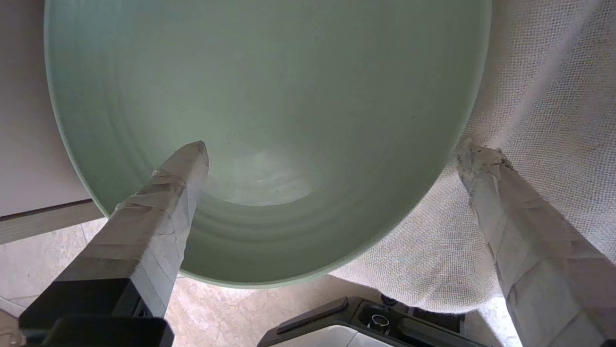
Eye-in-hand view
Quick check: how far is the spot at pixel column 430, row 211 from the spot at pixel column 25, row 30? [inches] Estimated: 8.7 in.
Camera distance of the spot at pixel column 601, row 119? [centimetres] I'd say 10.5 cm.
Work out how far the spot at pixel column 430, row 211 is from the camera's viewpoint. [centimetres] 14.3 cm from the camera.
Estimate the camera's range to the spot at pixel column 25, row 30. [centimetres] 17.6 cm or so.
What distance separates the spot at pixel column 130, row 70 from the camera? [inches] Somewhere near 6.7 in.
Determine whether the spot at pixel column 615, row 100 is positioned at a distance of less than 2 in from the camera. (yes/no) no
